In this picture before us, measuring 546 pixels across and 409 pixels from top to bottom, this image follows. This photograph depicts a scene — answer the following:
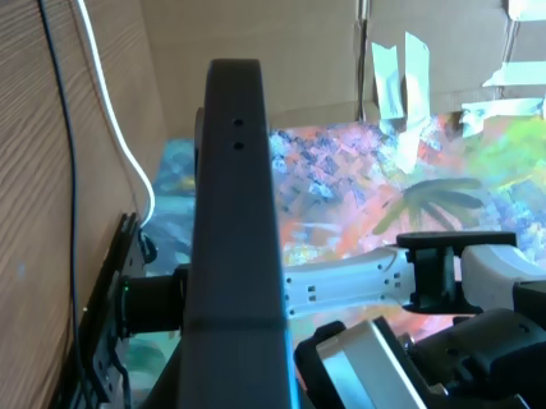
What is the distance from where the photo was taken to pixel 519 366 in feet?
0.700

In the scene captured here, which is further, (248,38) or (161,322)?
(248,38)

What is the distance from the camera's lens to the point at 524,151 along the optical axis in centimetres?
109.3

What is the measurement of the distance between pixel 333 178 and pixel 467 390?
2.892 feet

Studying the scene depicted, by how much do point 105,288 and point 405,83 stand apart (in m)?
0.788

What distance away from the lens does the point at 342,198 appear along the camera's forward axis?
3.663ft

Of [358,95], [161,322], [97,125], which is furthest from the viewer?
[358,95]

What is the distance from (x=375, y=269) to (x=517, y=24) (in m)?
0.743

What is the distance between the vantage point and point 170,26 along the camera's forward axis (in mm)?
825

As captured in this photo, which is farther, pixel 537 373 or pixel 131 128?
pixel 131 128

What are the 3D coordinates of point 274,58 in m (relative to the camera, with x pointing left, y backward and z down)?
(-0.001, -0.885, -0.312)

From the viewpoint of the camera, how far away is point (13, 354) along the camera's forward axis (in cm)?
29.2

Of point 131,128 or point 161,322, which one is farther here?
point 131,128

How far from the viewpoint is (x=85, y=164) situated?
1.481 feet

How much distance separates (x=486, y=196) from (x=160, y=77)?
2.940 feet

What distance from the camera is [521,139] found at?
107.3cm

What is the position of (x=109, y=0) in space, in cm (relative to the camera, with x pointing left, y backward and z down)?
(24.1, -58.7, -30.1)

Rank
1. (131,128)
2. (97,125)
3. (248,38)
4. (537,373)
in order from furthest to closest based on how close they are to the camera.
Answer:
(248,38)
(131,128)
(97,125)
(537,373)

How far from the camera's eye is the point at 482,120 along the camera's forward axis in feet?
3.378

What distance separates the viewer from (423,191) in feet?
3.706

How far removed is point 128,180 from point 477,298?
47.1 cm

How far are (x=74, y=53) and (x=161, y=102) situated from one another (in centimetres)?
45.1

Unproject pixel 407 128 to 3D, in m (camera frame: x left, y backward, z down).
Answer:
(-0.318, -1.025, -0.183)
